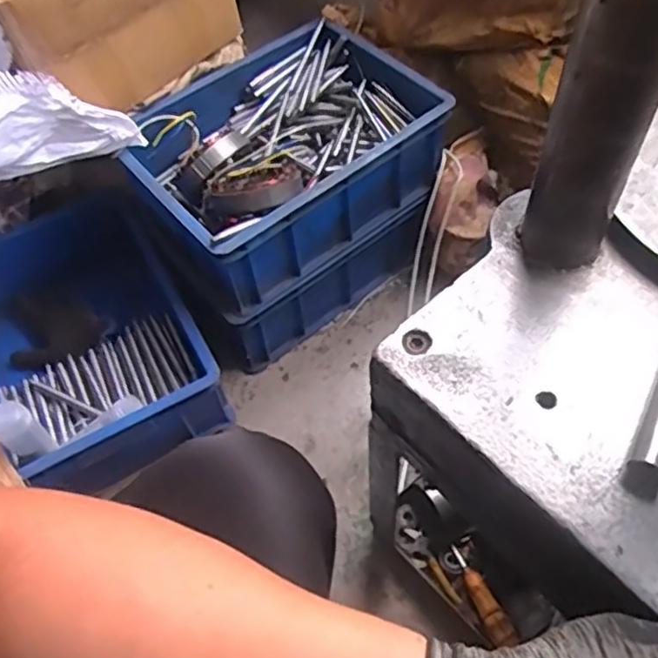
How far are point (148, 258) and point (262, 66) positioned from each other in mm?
355

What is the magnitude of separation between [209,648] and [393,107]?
843 mm

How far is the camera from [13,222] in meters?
1.016

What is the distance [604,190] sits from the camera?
45.8 cm

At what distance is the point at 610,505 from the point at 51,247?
909 mm

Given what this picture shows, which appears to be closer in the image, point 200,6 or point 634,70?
point 634,70

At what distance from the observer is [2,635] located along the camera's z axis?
31.7cm

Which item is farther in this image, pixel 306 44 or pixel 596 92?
pixel 306 44

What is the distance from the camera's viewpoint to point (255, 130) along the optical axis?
3.204 ft

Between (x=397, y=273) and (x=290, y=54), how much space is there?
38.6 cm

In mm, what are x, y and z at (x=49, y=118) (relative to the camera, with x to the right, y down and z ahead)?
(-330, -251, 787)

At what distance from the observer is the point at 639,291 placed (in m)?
0.507

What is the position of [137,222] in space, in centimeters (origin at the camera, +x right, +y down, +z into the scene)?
(-30.1, -17.1, 105.3)

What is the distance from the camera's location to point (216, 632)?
1.011ft

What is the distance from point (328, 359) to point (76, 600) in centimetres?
73.0

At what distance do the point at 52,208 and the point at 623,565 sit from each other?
36.23 inches

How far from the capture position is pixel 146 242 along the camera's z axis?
3.524 feet

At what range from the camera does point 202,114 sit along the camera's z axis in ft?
3.191

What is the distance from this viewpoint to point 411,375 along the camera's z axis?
1.577 ft

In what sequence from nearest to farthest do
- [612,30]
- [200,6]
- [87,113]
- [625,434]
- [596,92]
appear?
1. [612,30]
2. [596,92]
3. [625,434]
4. [87,113]
5. [200,6]

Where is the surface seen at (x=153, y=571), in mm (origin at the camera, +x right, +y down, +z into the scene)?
(-83, 115, 324)

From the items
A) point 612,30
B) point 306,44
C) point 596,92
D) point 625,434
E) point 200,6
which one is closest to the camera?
point 612,30
